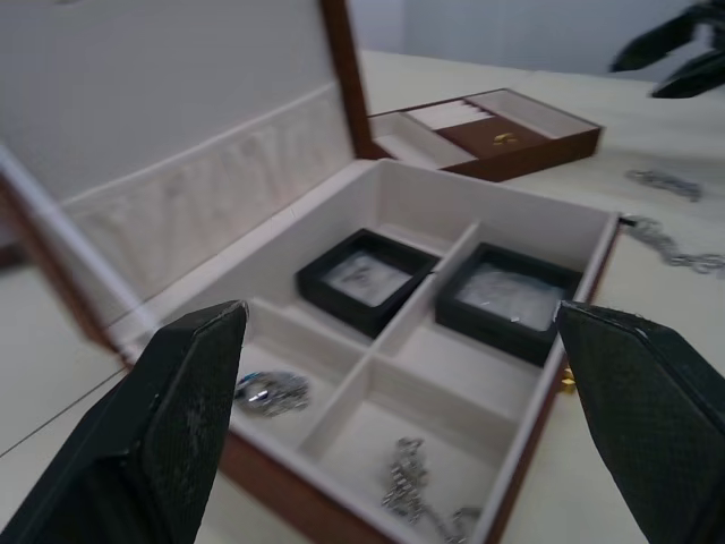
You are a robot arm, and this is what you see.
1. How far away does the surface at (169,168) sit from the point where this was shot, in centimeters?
22.1
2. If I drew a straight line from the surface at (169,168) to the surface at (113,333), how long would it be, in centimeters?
8.3
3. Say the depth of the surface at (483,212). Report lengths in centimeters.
30.3
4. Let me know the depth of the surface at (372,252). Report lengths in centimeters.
31.3
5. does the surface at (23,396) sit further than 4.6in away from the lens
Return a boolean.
True
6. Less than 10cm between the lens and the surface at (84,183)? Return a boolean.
False
